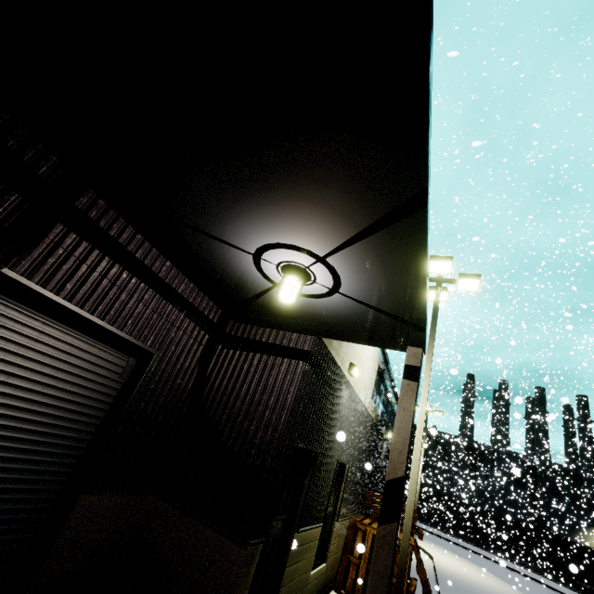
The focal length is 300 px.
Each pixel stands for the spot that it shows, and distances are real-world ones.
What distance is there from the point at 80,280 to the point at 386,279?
385 centimetres

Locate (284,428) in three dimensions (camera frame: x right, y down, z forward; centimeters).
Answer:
(-21, 225, 508)

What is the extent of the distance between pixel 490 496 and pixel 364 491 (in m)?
58.9

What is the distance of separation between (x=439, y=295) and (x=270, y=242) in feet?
27.3

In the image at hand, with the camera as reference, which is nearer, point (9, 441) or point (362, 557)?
point (9, 441)

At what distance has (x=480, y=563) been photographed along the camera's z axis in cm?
2686

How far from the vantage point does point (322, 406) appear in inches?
260

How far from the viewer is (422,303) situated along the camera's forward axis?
364 cm

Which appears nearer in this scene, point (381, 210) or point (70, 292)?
point (381, 210)

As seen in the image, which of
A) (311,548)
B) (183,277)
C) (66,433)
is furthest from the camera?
(311,548)

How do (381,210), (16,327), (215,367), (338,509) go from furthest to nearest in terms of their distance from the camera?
(338,509), (215,367), (16,327), (381,210)

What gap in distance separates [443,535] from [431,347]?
42.1 metres

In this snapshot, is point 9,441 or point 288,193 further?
point 9,441

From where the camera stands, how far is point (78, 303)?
3832mm

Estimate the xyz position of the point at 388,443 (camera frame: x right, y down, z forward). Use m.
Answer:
(5.42, 8.67, 17.61)

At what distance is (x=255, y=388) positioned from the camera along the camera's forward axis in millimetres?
5668

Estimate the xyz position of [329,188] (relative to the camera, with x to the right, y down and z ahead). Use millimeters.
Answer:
(286, -938, 2576)

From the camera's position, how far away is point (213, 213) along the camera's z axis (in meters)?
3.44

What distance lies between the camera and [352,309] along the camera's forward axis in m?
4.36

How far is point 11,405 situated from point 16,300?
1261 millimetres

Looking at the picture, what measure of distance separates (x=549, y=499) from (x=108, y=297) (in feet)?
240

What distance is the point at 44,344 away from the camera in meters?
3.79

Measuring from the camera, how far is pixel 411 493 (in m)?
7.52
